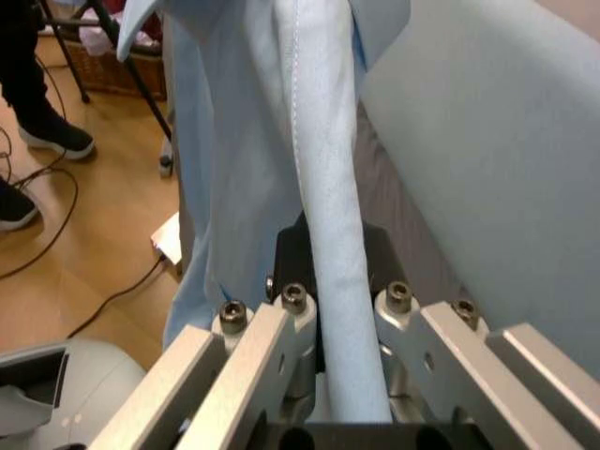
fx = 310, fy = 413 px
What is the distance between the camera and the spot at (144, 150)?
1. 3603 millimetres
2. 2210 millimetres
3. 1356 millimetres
3.
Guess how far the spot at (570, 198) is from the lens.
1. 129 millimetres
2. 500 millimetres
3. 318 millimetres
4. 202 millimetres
2.
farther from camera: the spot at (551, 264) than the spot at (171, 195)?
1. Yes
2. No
2.
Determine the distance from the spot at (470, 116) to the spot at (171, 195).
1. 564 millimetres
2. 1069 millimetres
2.
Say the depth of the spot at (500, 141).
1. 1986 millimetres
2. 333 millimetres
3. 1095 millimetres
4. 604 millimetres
4.
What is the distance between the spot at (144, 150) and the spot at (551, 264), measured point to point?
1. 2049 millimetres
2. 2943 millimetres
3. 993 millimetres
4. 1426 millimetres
4.
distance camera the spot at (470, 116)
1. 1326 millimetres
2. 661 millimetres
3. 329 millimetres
2.
